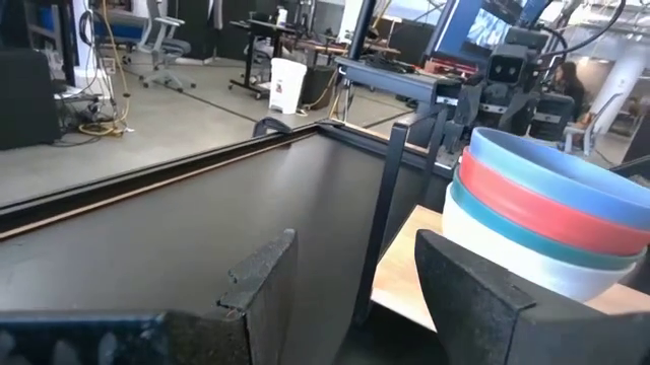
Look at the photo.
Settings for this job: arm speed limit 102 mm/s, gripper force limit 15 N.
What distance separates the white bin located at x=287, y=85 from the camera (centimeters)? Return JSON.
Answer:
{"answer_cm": 436}
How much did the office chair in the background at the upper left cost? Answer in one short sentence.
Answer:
I can't tell the chair's price from a photo.
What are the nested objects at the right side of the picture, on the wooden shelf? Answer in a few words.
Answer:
A stack of bowls
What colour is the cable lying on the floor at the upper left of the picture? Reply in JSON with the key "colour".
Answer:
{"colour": "yellow"}
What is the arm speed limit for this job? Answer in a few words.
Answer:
102 mm/s
